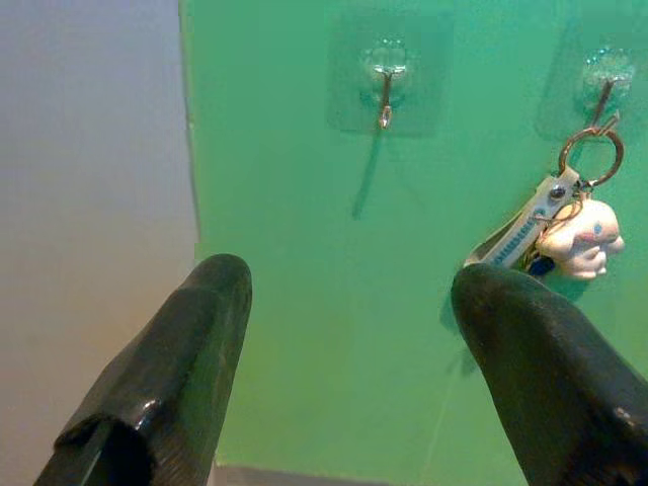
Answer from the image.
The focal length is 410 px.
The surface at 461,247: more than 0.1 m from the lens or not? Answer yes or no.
yes
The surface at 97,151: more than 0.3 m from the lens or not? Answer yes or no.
no
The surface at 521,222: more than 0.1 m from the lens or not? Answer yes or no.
yes
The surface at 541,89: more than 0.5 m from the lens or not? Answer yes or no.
no
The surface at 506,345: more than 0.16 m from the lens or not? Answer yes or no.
no
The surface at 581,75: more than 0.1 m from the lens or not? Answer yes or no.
yes
